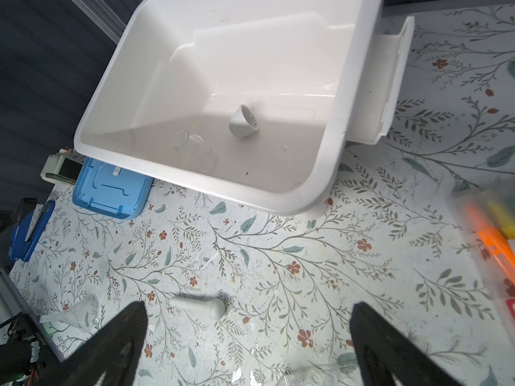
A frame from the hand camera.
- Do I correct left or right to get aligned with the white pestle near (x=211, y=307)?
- Left.
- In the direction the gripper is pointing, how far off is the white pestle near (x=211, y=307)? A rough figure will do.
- About 5 inches.
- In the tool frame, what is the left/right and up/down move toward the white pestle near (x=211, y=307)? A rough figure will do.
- Left by 2 inches, down by 7 inches.
